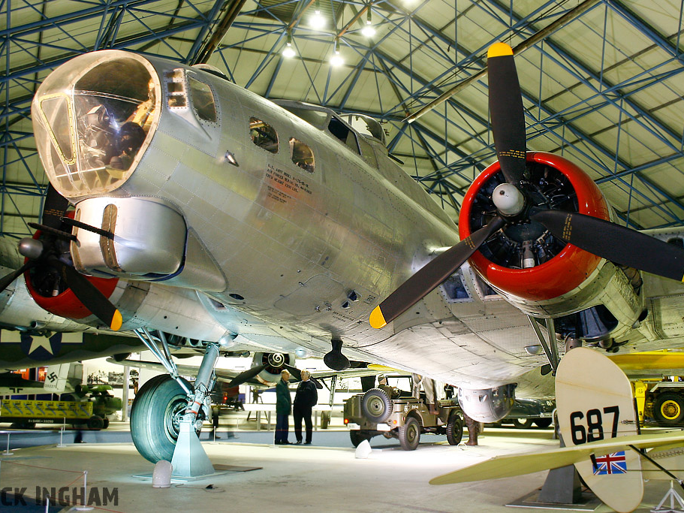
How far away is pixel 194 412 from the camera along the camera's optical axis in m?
8.47

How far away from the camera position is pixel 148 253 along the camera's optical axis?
416cm

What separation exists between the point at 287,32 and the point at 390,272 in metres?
13.9

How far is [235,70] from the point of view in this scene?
20764mm

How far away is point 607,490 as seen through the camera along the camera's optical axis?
3727 mm

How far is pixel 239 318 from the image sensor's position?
623cm

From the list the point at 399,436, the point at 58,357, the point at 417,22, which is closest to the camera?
the point at 58,357

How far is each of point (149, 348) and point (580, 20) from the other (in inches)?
603

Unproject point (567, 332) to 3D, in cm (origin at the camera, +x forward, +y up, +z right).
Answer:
(630, -88, 262)

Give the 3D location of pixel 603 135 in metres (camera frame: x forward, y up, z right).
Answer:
(20.20, 4.49, 9.71)

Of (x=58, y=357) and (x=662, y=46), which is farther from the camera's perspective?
(x=662, y=46)

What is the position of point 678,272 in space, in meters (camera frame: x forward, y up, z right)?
(4.35, -0.13, 2.70)

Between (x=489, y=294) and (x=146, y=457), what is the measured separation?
20.3 feet

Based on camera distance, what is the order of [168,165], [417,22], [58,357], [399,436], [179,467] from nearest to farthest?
[168,165]
[179,467]
[58,357]
[399,436]
[417,22]

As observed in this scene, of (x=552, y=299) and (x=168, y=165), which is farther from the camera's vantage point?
(x=552, y=299)

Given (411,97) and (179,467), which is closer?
(179,467)

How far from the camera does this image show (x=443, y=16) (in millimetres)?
18450

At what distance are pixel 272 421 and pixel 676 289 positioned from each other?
885 inches

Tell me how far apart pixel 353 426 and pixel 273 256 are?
11.5 metres

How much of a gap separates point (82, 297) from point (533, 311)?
482 centimetres

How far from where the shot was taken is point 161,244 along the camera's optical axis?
13.8 feet

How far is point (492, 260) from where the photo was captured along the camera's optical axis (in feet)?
17.1

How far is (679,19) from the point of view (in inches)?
582
